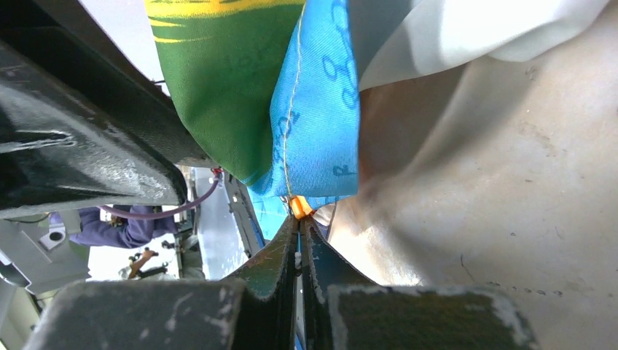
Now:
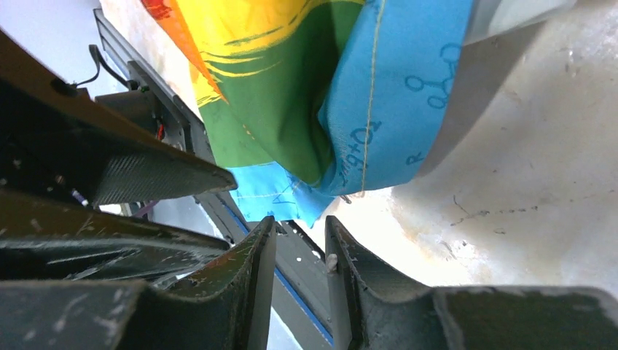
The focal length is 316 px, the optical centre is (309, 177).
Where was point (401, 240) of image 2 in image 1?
hidden
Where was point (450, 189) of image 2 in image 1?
[458, 246]
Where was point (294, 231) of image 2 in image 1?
hidden
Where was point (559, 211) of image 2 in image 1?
[591, 305]
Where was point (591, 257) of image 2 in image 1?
out of view
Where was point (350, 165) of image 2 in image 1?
moved
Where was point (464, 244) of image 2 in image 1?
hidden
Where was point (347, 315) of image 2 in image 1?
on the gripper
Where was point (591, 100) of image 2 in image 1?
out of view
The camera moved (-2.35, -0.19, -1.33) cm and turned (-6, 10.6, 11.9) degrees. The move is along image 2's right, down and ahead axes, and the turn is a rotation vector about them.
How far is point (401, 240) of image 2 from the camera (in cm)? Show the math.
In image 1: hidden, so can't triangulate
Depth ~ 14.7 cm
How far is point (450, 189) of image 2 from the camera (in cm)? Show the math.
In image 1: (458, 246)
Lens distortion: small
With the camera's turn undone = (458, 246) rotated by (6, -10.6, -11.9) degrees = (397, 185)
Parallax in x = 397 - 450 = -53 px
Pixels from centre = 397 - 309 = 88 px
Depth = (focal length * move right - pixels from centre * move ahead) / parallax = (316 * (-2.35) - 88 * (-1.33)) / (-53) = (-742.6 - (-117.04)) / (-53) = -625.56 / (-53) = 11.8 cm
